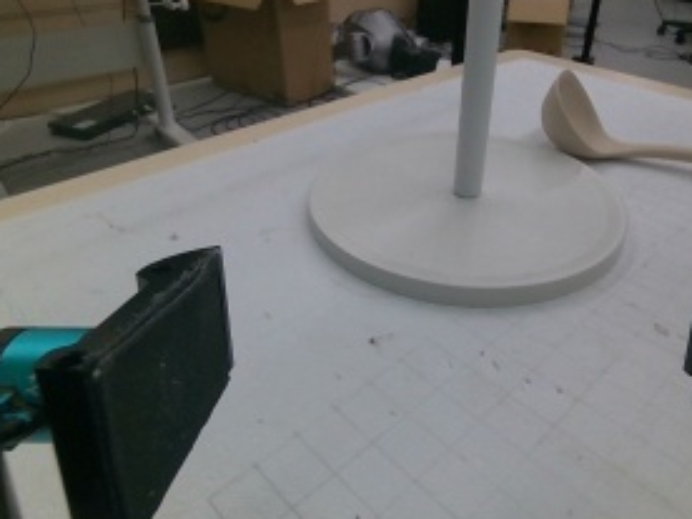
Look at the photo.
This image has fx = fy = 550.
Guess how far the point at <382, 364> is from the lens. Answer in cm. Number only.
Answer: 25
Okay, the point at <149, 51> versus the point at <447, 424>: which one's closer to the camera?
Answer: point at <447, 424>
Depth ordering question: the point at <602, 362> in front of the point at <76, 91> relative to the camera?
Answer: yep
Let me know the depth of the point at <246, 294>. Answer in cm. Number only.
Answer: 30
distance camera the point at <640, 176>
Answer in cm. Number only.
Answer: 40
